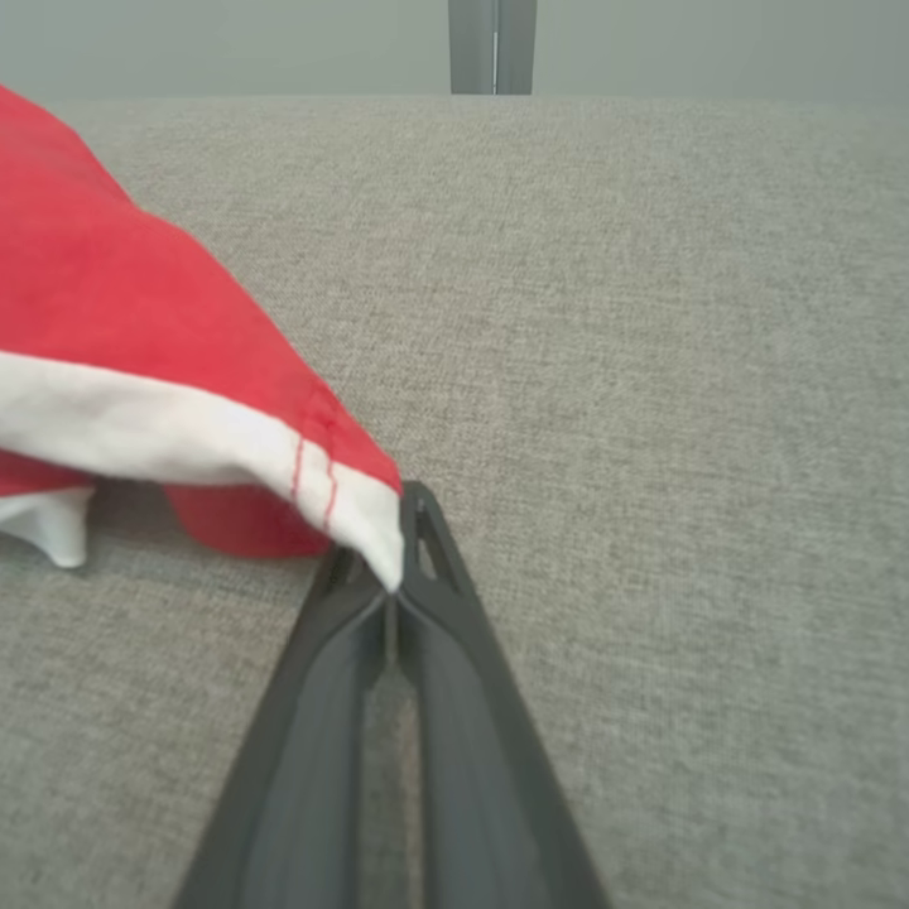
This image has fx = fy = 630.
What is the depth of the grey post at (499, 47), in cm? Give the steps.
Physical span: about 6.6 cm
Edges: (450, 47), (533, 47)
Span in pixels = 533 - 450 = 83 px
Distance from the camera = focal length * physical span / span in pixels = 630 * 6.6 / 83 = 50.1 cm
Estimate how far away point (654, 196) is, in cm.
16.8
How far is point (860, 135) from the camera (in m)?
0.18
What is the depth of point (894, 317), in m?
0.13
